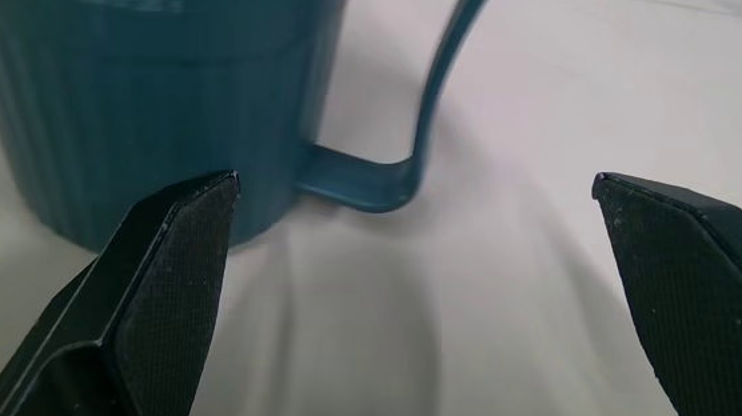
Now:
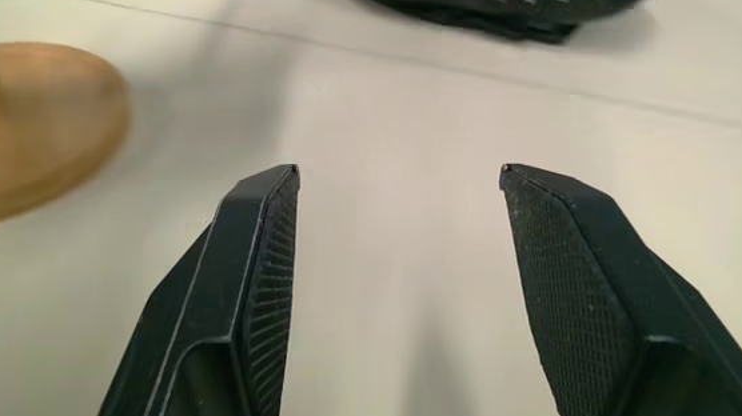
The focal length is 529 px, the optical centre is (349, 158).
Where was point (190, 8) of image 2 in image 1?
out of view
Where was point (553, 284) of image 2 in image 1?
on the gripper
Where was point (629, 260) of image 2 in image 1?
on the gripper
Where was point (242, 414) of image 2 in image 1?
on the gripper
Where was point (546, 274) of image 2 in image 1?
on the gripper
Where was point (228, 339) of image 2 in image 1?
on the gripper
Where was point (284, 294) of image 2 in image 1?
on the gripper
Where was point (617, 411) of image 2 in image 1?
on the gripper
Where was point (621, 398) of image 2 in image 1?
on the gripper
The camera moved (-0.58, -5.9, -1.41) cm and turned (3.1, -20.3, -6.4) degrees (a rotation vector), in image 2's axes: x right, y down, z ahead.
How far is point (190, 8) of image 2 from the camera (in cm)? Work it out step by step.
In image 1: out of view, so can't triangulate
Estimated depth: about 36.0 cm
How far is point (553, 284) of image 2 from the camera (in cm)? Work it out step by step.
In image 1: it moves with the camera, so can't triangulate
Estimated depth: about 7.7 cm
